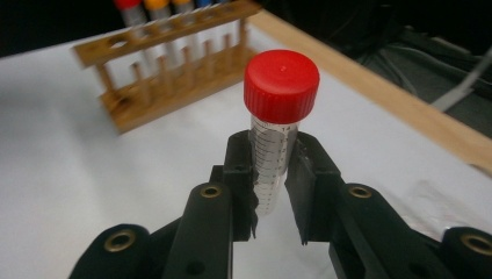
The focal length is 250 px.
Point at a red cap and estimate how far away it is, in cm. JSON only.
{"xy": [282, 73], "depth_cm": 5.9}
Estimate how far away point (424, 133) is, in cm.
35.1
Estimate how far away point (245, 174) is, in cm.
7.4
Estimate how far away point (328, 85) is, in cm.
38.1
